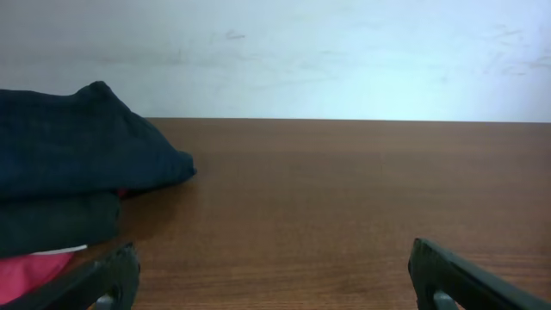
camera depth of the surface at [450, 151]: 20.5 in
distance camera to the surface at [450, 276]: 2.9 in
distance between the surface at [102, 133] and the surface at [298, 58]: 15.6 in
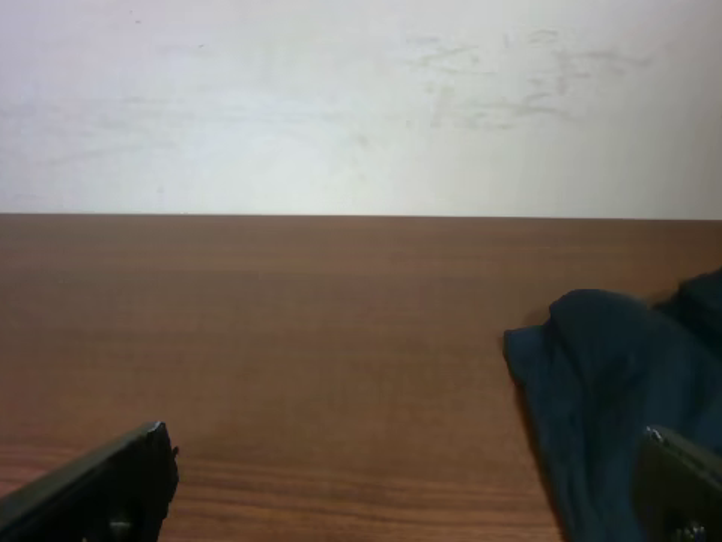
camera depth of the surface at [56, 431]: 13.7 in
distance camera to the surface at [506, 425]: 12.6 in
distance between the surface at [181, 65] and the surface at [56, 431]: 16.2 in
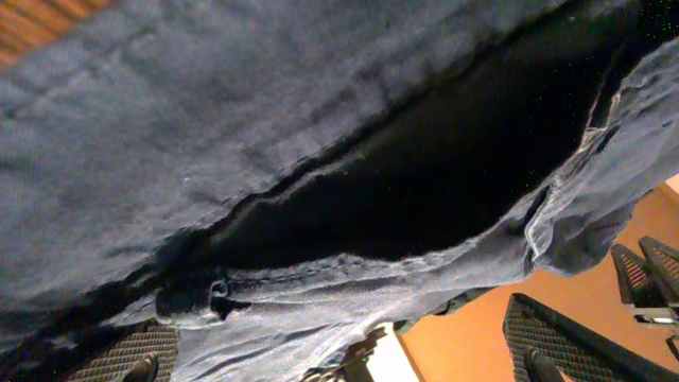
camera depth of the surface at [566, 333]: 2.8 in
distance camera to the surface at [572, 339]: 2.7 in
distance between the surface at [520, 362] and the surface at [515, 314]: 0.5 in
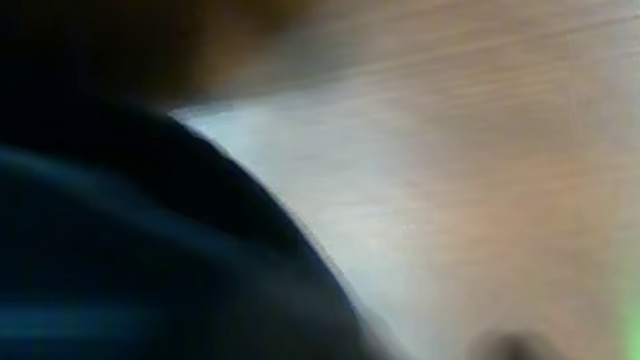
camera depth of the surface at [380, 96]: 4.2 in
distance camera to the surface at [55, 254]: 3.0 in
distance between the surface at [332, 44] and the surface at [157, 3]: 1.0 in
